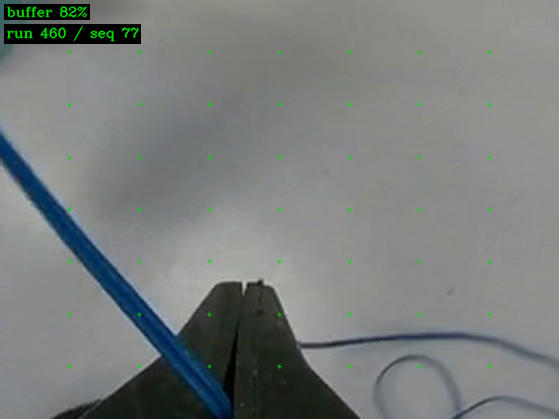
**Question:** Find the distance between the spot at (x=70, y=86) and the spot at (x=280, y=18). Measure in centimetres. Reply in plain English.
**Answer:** The direct distance between the spot at (x=70, y=86) and the spot at (x=280, y=18) works out to 11.0 centimetres.

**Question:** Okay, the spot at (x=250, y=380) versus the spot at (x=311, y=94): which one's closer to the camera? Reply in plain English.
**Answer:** In this photo, of the spot at (x=250, y=380) and the spot at (x=311, y=94), the one closer to the camera is the spot at (x=250, y=380).

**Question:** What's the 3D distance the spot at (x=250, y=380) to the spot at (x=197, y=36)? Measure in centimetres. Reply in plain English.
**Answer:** From the spot at (x=250, y=380) to the spot at (x=197, y=36) it is 34.1 centimetres.

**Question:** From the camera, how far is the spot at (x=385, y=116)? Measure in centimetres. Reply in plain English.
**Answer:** From where the picture was taken, the spot at (x=385, y=116) is about 39.7 centimetres away.

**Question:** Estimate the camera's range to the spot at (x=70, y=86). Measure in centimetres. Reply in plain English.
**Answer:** From the lens, the spot at (x=70, y=86) is about 42.9 centimetres away.

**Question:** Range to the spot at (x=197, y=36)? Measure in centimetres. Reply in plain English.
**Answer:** The spot at (x=197, y=36) is at a depth of 42.2 centimetres.

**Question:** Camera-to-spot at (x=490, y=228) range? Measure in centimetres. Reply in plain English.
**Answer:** The z-distance from the camera to the spot at (x=490, y=228) is 37.8 centimetres.

